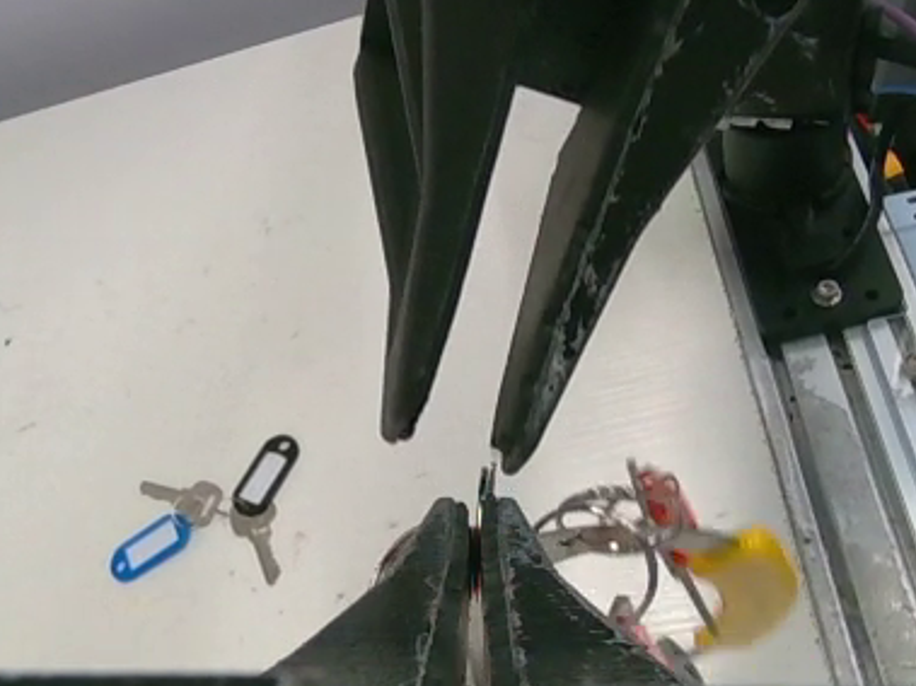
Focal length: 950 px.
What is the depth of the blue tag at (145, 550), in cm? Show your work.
Actual size ≈ 4.8 cm
Endpoints: (112, 573), (188, 522)
Size in pixels = sqrt((188 - 112)^2 + (573 - 522)^2) = 92 px
Depth = focal length * actual size / size in pixels = 950 * 4.8 / 92 = 49.6 cm
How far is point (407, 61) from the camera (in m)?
0.149
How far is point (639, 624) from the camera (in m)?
0.420
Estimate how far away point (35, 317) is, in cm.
61.3
